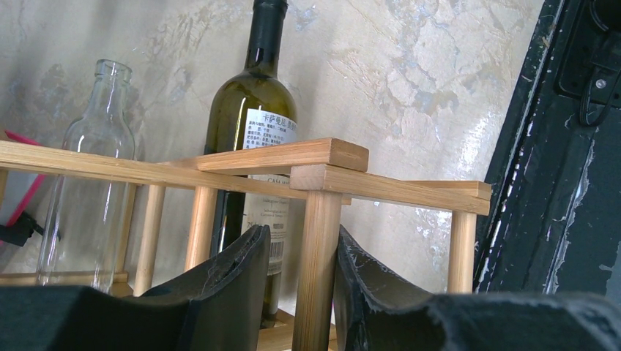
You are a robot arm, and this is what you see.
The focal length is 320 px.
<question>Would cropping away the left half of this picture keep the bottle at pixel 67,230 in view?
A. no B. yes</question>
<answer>A</answer>
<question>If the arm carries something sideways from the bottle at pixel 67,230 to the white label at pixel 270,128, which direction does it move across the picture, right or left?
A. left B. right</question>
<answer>B</answer>
